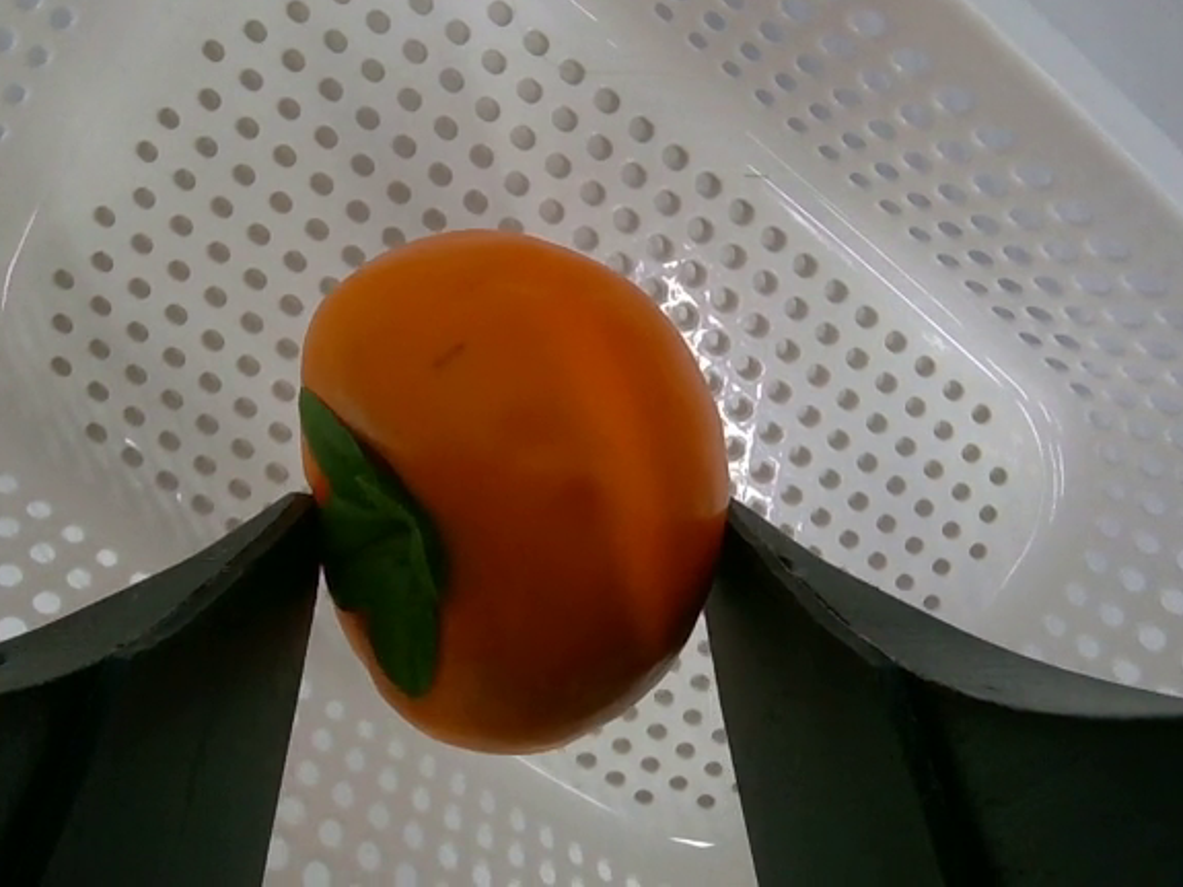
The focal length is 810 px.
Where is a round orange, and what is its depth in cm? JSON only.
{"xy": [531, 455], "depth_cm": 11.8}
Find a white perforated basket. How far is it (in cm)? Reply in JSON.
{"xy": [861, 291], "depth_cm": 22.8}
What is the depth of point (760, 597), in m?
0.109
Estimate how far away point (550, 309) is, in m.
0.123
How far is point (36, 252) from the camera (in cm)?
21.5
